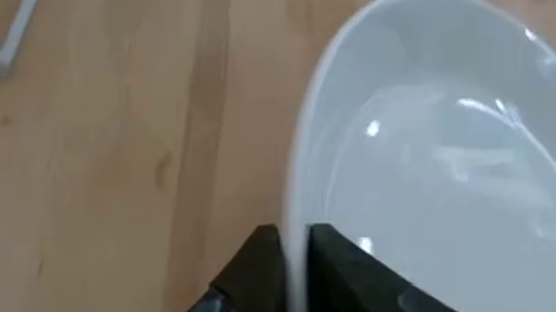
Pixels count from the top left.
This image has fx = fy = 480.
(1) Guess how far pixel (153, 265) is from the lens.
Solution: 15.9 cm from the camera.
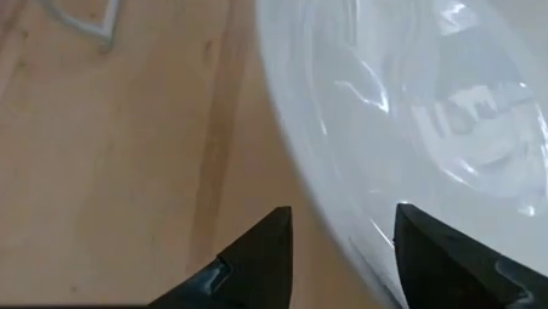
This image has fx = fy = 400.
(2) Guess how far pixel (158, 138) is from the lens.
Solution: 18.3 cm from the camera.
